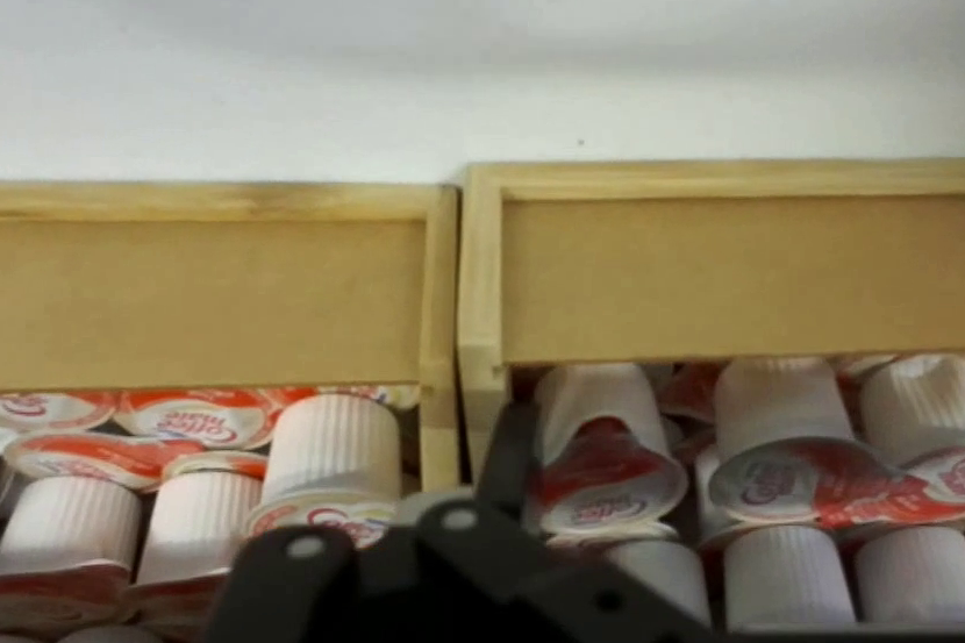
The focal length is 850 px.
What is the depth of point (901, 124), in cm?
18.2
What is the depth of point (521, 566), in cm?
10.4
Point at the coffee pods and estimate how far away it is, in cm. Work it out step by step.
Position in the image: (787, 572)
Opposite edges: (724, 579), (845, 579)
Span in the image = 845 - 724 = 121 px
Physical span ~ 2.7 cm
Distance = focal length * physical span / span in the image = 850 * 2.7 / 121 = 19.0 cm
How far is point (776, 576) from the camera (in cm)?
18.8
